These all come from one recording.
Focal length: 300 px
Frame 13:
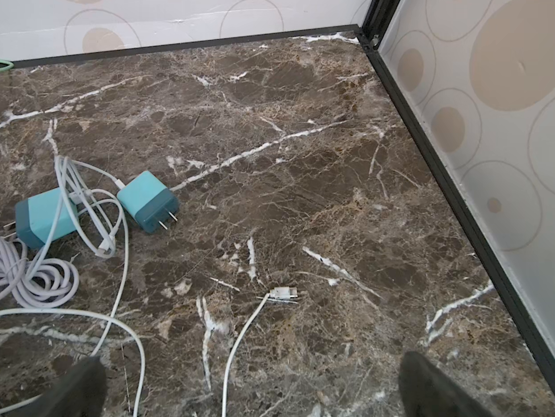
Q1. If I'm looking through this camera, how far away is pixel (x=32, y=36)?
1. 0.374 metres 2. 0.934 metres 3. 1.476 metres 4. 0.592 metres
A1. 1. 0.374 metres

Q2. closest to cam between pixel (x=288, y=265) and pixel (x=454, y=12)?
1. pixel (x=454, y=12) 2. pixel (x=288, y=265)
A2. 2. pixel (x=288, y=265)

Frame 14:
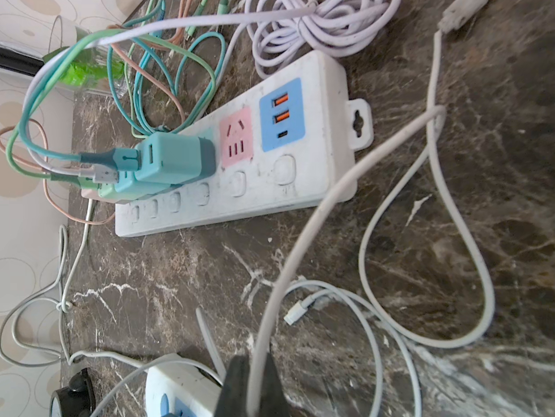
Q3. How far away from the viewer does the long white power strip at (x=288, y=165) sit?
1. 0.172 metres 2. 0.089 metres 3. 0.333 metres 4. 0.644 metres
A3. 1. 0.172 metres

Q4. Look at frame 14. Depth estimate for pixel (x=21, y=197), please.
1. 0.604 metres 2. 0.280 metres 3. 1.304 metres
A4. 1. 0.604 metres

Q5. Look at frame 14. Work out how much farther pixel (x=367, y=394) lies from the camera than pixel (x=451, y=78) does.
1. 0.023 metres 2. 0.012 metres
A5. 1. 0.023 metres

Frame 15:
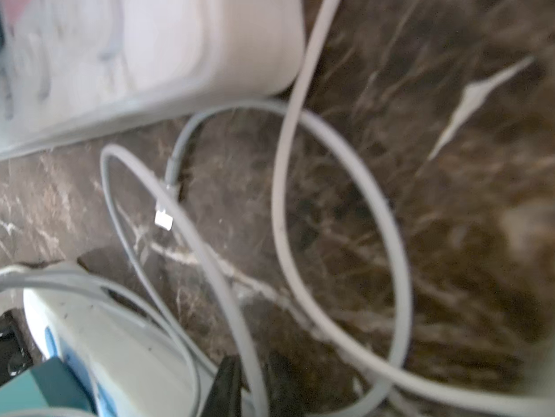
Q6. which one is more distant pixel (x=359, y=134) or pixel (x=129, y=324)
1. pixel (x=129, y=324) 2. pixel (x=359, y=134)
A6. 1. pixel (x=129, y=324)

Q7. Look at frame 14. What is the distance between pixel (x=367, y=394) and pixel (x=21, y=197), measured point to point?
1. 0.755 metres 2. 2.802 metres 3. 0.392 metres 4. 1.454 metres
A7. 1. 0.755 metres

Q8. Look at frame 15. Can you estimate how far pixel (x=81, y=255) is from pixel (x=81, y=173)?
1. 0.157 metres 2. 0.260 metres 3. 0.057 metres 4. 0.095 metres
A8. 3. 0.057 metres

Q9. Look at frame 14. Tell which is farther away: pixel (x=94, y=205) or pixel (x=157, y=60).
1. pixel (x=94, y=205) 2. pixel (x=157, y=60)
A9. 1. pixel (x=94, y=205)

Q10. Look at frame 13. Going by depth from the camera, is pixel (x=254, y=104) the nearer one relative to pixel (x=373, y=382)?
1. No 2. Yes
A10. 1. No

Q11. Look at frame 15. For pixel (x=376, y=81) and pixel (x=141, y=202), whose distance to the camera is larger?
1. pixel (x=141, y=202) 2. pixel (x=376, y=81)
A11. 1. pixel (x=141, y=202)

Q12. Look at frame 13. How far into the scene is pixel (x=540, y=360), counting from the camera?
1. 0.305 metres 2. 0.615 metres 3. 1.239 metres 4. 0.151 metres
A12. 1. 0.305 metres

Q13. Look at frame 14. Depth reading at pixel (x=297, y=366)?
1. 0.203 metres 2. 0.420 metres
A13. 1. 0.203 metres

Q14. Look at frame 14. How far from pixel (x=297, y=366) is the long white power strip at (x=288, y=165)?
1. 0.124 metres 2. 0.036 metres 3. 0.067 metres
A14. 1. 0.124 metres

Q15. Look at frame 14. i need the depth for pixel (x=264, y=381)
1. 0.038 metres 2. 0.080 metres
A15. 2. 0.080 metres

